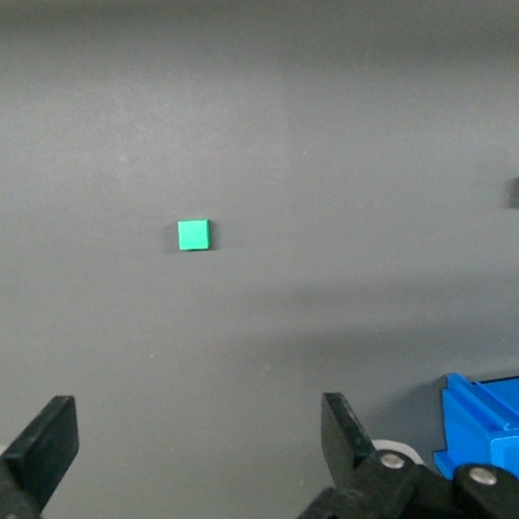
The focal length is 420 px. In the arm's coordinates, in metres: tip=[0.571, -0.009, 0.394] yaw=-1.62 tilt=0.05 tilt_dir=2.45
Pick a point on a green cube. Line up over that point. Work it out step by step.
Green cube: pixel (194, 231)
Going straight down, the gripper lands at: (228, 272)
Error right in the picture ~ -0.043 m
Error up in the picture ~ 0.056 m
Picture right, in the arm's axes = (cos(yaw), sin(yaw)) = (cos(-1.62), sin(-1.62)) = (-0.049, -0.999)
Picture up, in the arm's axes = (-sin(yaw), cos(yaw)) = (0.999, -0.049)
Move = error right * picture right + error up * picture up = -0.043 * (-0.049, -0.999) + 0.056 * (0.999, -0.049) = (0.058, 0.040) m
Goal = tip + move = (0.571, -0.009) + (0.058, 0.040) = (0.629, 0.031) m
Distance to move = sqrt(0.058**2 + 0.040**2) = 0.070 m
Already lined up (within 0.02 m)? 0.070 >= 0.02, so no
